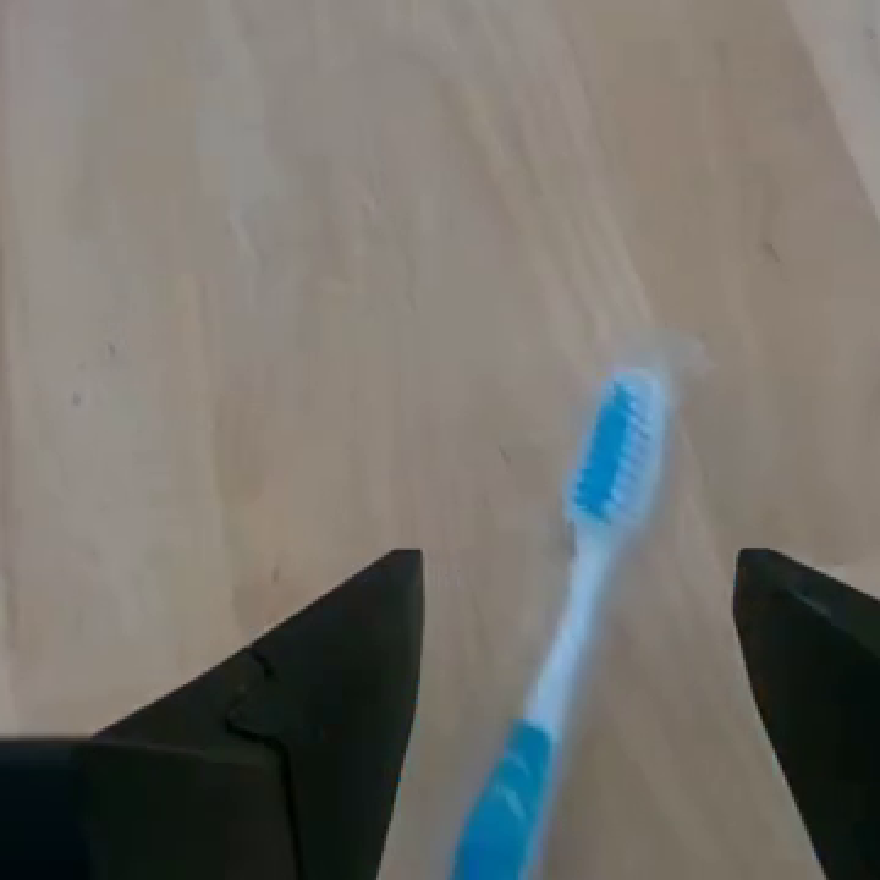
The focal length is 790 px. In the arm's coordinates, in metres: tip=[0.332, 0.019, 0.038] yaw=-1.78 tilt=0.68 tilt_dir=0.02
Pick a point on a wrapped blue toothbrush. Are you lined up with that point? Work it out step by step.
Wrapped blue toothbrush: pixel (570, 619)
Where the gripper would land, going straight down: (596, 603)
Error right in the picture ≈ -0.004 m
Error up in the picture ≈ -0.003 m
Picture right, in the arm's axes = (cos(yaw), sin(yaw)) = (cos(-1.78), sin(-1.78)) = (-0.208, -0.978)
Picture up, in the arm's axes = (-sin(yaw), cos(yaw)) = (0.978, -0.208)
Move = error right × picture right + error up × picture up = -0.004 × (-0.208, -0.978) + (-0.003) × (0.978, -0.208) = (-0.002, 0.005) m
Target = tip + move = (0.332, 0.019) + (-0.002, 0.005) = (0.330, 0.024) m
Length of the move = √((-0.002)² + 0.005²) = 0.005 m
Lined up (within 0.02 m)? 0.005 < 0.02, so yes
